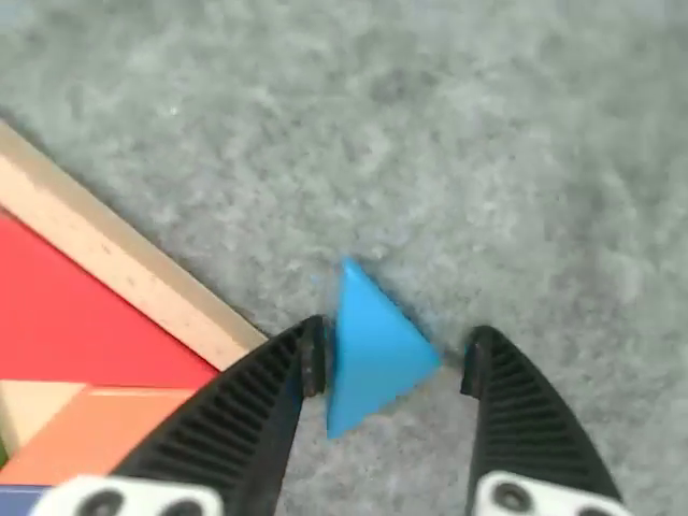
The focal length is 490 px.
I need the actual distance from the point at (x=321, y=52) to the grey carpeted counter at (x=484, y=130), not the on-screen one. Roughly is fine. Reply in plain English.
I'd say 4 centimeters.

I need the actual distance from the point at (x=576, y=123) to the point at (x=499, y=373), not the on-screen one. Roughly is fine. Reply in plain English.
I'd say 6 centimeters.

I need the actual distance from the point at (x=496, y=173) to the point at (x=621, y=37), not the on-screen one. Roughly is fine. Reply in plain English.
I'd say 4 centimeters.

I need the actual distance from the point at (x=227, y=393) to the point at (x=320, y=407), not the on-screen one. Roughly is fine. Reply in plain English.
I'd say 5 centimeters.

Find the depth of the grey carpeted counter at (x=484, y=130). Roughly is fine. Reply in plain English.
The camera is 11 centimeters from the grey carpeted counter at (x=484, y=130).

